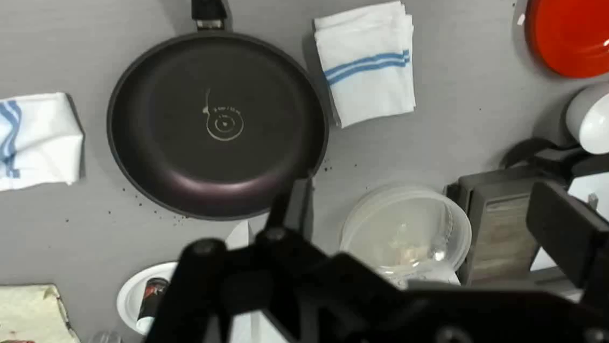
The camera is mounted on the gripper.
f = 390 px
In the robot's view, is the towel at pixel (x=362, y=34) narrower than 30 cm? yes
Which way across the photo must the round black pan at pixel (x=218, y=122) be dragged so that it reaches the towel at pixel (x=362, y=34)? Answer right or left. right
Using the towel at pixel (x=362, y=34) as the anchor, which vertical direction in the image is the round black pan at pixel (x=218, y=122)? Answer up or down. down
